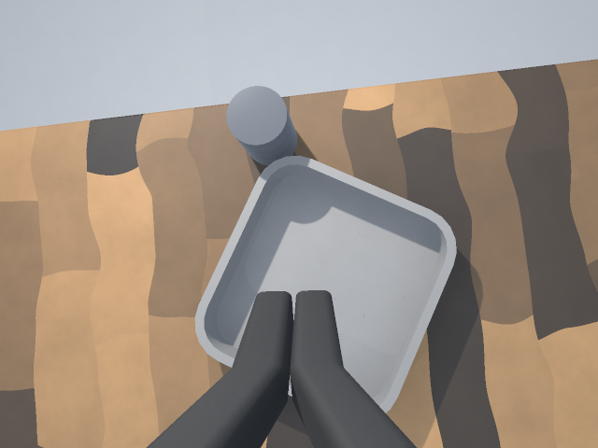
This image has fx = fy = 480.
Q1. Taking depth into account, what's the distance between the cylinder at pixel column 262, row 124 and the tray at pixel column 337, row 253, in inches? A rough figure will do.
A1. 5

Q2. distance from camera to the cylinder at pixel column 262, row 124, in inches? A rough figure will do.
A2. 15

Q3. Less than 40 inches between the lens and the tray at pixel column 337, row 253? Answer yes or no.
A3. yes

